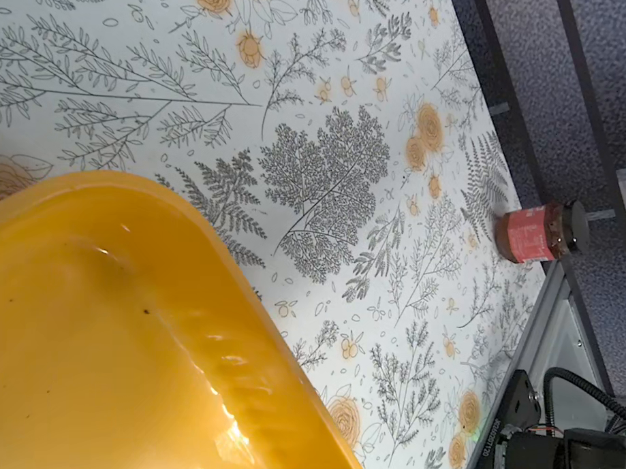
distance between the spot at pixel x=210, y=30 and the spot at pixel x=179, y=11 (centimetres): 2.0
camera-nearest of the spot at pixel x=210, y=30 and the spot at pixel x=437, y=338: spot at pixel x=210, y=30
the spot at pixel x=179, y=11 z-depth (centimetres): 27.9
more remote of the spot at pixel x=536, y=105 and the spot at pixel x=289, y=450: spot at pixel x=536, y=105
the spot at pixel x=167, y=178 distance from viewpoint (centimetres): 25.9
